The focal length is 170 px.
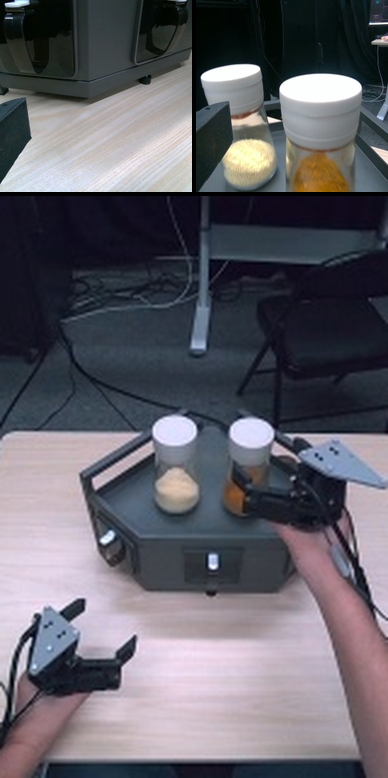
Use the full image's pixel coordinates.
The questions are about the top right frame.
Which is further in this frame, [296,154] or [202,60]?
[202,60]

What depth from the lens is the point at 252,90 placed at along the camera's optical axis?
0.16 metres

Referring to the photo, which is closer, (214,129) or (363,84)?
(214,129)

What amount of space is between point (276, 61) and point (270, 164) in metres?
1.46

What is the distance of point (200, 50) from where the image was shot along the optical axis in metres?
1.11

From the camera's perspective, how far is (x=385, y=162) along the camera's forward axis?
0.664 ft

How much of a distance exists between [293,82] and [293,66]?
5.199 ft

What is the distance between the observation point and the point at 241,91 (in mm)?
156

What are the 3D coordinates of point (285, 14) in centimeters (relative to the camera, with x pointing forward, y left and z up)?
(154.3, 5.2, 72.1)

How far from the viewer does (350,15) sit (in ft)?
6.38

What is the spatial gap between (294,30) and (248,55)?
0.48m

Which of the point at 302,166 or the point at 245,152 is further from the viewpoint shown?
the point at 245,152

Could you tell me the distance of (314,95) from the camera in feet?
0.35

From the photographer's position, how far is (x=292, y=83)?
0.13 meters

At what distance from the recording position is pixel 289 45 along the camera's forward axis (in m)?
1.63

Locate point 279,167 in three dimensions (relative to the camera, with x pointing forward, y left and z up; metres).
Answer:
(0.223, 0.016, -0.092)

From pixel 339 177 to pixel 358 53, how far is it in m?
2.11
